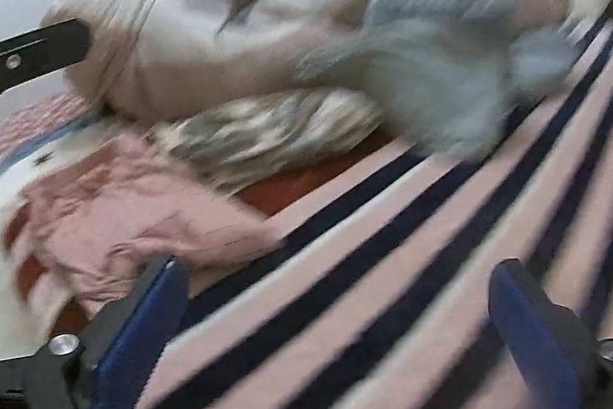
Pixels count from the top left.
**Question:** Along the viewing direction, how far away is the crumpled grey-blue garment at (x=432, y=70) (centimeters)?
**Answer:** Approximately 53.6 cm.

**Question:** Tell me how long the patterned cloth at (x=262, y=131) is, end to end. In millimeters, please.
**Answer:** Approximately 253 mm.

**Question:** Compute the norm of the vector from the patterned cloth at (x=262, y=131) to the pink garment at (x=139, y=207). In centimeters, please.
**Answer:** Approximately 19.3 cm.

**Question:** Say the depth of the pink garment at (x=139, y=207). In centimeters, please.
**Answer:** Approximately 38.7 cm.

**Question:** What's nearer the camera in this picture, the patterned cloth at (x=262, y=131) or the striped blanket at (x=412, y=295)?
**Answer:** The striped blanket.

